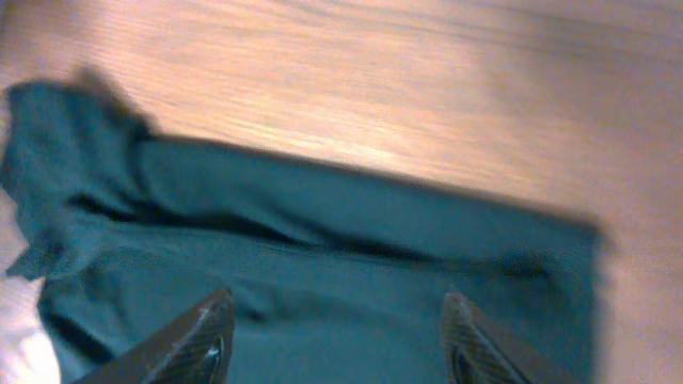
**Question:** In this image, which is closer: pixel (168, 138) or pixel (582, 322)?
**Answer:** Pixel (582, 322).

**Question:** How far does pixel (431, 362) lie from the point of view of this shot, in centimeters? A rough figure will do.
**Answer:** 30 centimetres.

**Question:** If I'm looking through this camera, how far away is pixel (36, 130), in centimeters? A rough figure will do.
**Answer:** 34 centimetres.

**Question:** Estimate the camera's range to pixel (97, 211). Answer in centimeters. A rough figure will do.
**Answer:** 33 centimetres.

